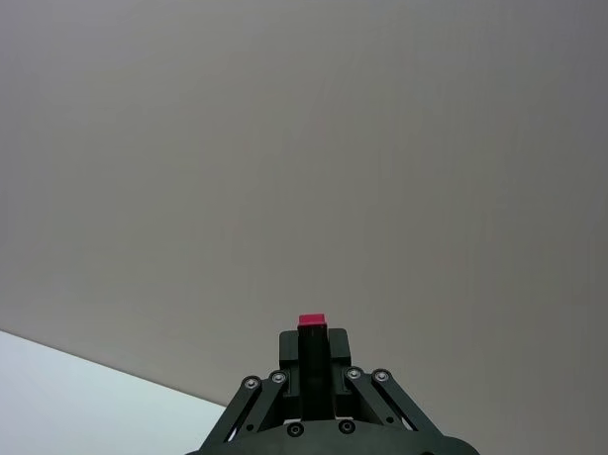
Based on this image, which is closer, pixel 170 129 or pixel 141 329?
pixel 170 129

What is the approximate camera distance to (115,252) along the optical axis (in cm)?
50.3

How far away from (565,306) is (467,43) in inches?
9.95

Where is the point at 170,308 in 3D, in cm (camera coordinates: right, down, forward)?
(-17.5, 10.6, 51.1)

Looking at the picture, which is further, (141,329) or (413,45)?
(141,329)

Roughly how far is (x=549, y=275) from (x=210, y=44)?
38.9 centimetres

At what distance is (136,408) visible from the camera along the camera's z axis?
0.48 m

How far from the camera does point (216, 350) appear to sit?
0.51 meters

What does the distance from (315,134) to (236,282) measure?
0.20m

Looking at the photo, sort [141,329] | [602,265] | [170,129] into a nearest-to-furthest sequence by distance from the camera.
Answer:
[602,265], [170,129], [141,329]

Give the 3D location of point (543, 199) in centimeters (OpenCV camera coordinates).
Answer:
(21.1, -2.5, 33.8)

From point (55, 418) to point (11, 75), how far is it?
405 millimetres

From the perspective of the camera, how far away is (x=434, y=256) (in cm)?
38.5

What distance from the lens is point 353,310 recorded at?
43.1 centimetres

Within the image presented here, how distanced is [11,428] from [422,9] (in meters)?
0.61

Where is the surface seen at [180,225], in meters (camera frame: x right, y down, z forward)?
(-0.146, -0.003, 0.463)

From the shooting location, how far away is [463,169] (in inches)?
14.01

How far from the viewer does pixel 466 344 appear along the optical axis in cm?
39.4

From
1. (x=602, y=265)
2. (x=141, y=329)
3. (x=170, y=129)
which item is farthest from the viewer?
(x=141, y=329)

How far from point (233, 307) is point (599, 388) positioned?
0.39 metres

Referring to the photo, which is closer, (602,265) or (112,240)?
(602,265)

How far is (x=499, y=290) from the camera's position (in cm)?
37.0

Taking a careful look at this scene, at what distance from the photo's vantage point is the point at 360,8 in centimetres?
34.1
